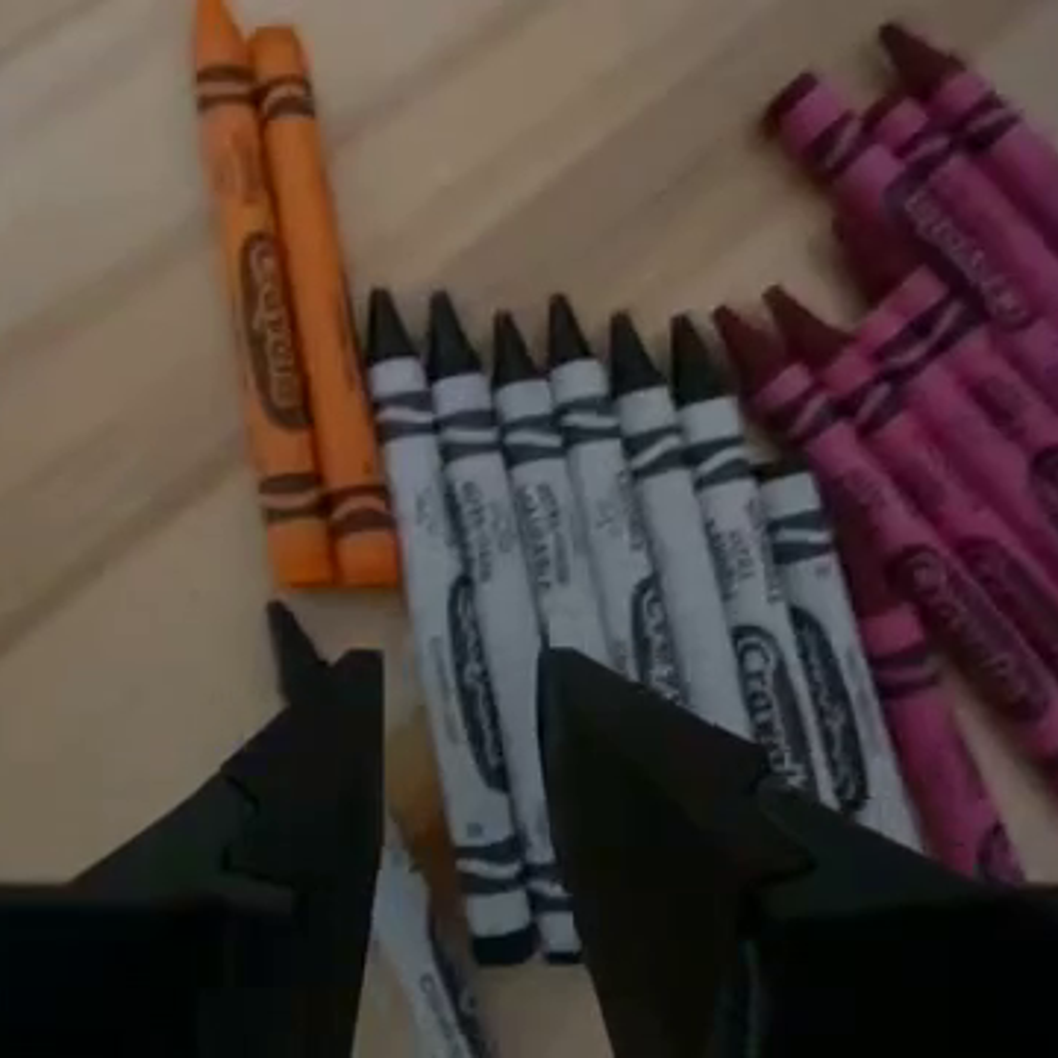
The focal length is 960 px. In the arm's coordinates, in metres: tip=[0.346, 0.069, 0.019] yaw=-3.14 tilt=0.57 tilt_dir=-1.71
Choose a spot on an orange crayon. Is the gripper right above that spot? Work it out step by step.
Orange crayon: pixel (362, 527)
Spot straight below the gripper: (456, 708)
Error right in the image ≈ -0.013 m
Error up in the image ≈ 0.024 m
Image right, in the arm's axes = (cos(yaw), sin(yaw)) = (cos(-3.14), sin(-3.14)) = (-1.000, -0.002)
Image up, in the arm's axes = (-sin(yaw), cos(yaw)) = (0.002, -1.000)
Move = error right × image right + error up × image up = -0.013 × (-1.000, -0.002) + 0.024 × (0.002, -1.000) = (0.013, -0.024) m
Goal = tip + move = (0.346, 0.069) + (0.013, -0.024) = (0.359, 0.045) m
Distance to move = √(0.013² + (-0.024)²) = 0.027 m
Lined up (within 0.02 m)? 0.027 ≥ 0.02, so no
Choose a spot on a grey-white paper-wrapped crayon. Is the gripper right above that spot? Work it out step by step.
Grey-white paper-wrapped crayon: pixel (439, 598)
Spot straight below the gripper: (456, 708)
Error right in the image ≈ -0.002 m
Error up in the image ≈ 0.014 m
Image right, in the arm's axes = (cos(yaw), sin(yaw)) = (cos(-3.14), sin(-3.14)) = (-1.000, -0.002)
Image up, in the arm's axes = (-sin(yaw), cos(yaw)) = (0.002, -1.000)
Move = error right × image right + error up × image up = -0.002 × (-1.000, -0.002) + 0.014 × (0.002, -1.000) = (0.002, -0.014) m
Goal = tip + move = (0.346, 0.069) + (0.002, -0.014) = (0.348, 0.055) m
Distance to move = √(0.002² + (-0.014)²) = 0.014 m
Lined up (within 0.02 m)? 0.014 < 0.02, so yes
